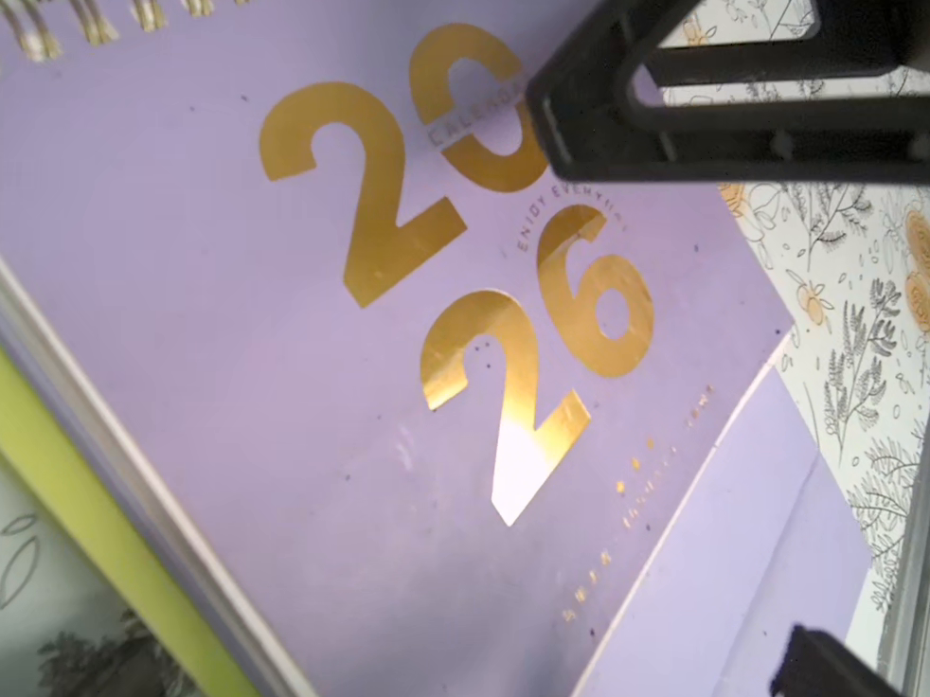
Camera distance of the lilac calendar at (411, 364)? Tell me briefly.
Roughly 4.4 inches.
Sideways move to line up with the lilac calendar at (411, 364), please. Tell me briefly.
Approximately 0.4 inches to the left.
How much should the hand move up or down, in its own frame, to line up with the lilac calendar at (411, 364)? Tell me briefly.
Jog 1.1 inches up.
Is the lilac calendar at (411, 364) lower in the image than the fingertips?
No.
